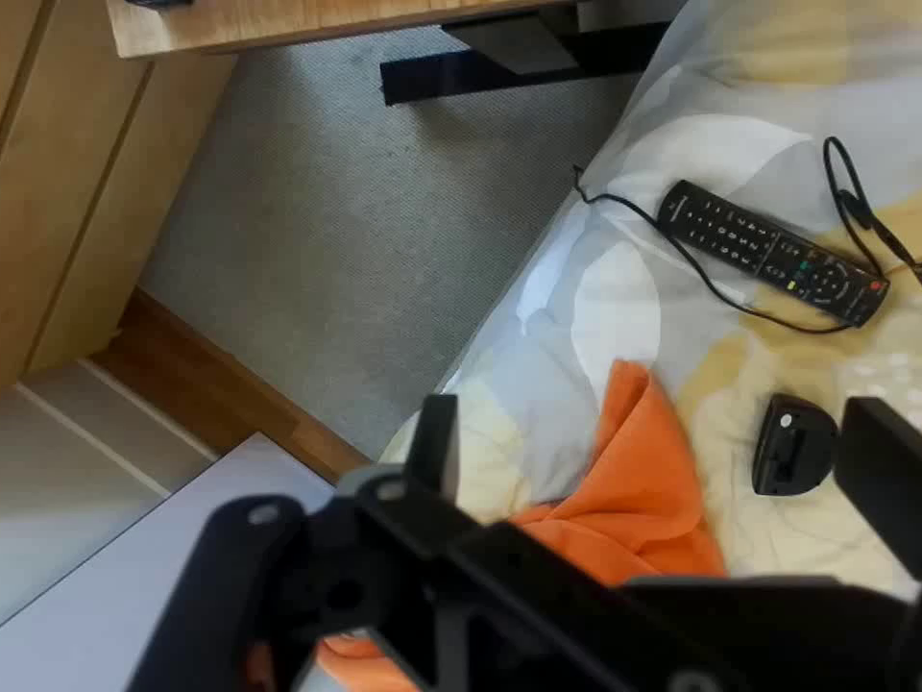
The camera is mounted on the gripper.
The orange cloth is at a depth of 71.0 centimeters.
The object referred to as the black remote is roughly 21.3 centimeters long.
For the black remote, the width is 4.8 centimeters.
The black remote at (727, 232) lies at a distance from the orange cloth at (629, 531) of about 30.9 centimeters.
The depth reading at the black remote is 63.6 centimeters.
